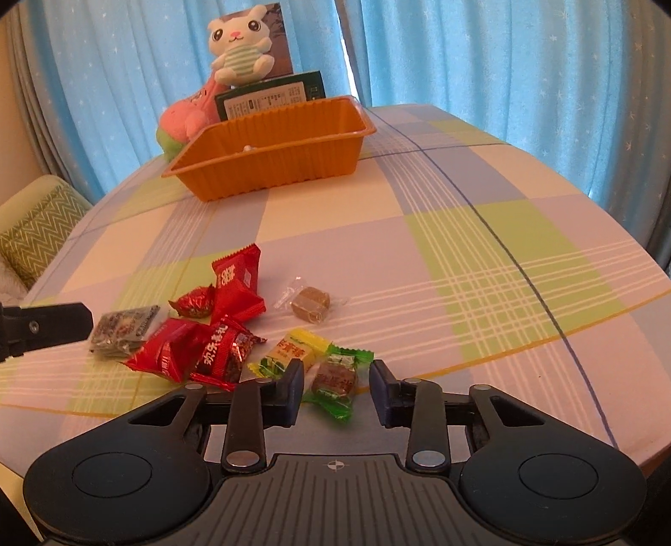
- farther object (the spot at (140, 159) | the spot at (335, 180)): spot at (140, 159)
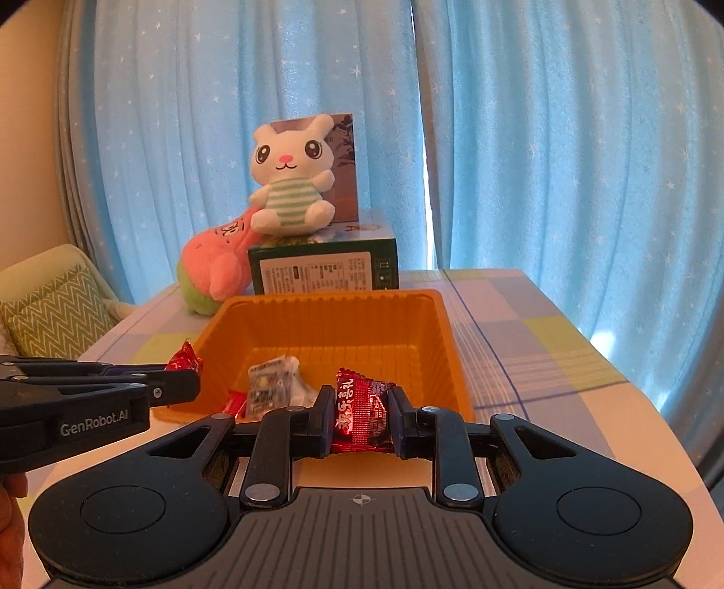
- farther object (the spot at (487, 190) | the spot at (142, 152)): spot at (142, 152)
